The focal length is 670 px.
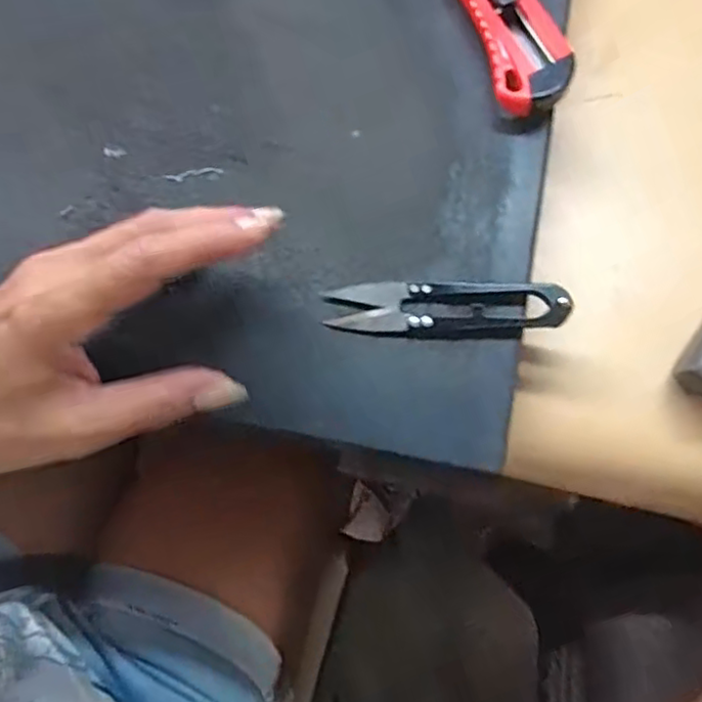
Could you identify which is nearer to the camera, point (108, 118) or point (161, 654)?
point (108, 118)

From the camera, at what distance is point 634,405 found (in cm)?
27.3

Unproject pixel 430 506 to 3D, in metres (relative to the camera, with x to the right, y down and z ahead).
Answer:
(0.127, 0.234, 1.059)

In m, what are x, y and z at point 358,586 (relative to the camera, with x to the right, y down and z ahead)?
(0.017, 0.360, 1.087)

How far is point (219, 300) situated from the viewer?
0.932 feet

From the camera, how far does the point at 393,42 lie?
31.0 centimetres

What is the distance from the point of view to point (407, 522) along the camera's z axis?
41.90 inches

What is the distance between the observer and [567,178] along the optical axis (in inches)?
12.35

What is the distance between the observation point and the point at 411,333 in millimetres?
274

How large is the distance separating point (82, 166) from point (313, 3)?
13.8cm

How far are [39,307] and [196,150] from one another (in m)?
0.123

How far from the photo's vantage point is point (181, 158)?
306mm

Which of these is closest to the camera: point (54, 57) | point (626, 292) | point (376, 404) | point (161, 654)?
point (376, 404)

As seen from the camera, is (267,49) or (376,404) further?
(267,49)

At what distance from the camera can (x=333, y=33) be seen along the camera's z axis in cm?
31.7

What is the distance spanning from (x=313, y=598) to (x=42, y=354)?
0.322m

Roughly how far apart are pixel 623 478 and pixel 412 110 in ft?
0.622

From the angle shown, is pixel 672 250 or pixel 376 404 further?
pixel 672 250

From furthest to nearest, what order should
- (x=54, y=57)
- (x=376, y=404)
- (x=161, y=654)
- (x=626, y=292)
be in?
(x=161, y=654) > (x=54, y=57) > (x=626, y=292) > (x=376, y=404)

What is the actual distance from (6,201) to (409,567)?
90.0cm

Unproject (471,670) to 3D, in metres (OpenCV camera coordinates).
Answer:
(0.185, 0.471, 1.044)

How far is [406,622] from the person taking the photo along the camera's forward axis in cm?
107.6

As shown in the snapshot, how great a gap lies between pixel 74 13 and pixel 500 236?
246 millimetres
